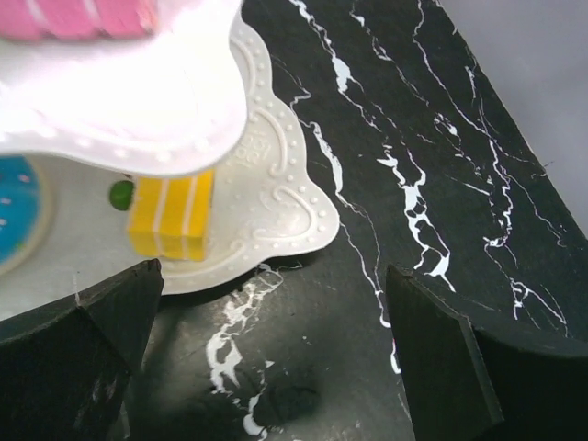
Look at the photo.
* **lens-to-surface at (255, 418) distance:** 18.7 centimetres.
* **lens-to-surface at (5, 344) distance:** 7.2 centimetres.
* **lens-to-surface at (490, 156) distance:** 27.2 centimetres.
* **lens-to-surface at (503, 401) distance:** 7.0 centimetres.
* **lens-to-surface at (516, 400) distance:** 6.6 centimetres.
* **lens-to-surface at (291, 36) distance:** 27.1 centimetres.
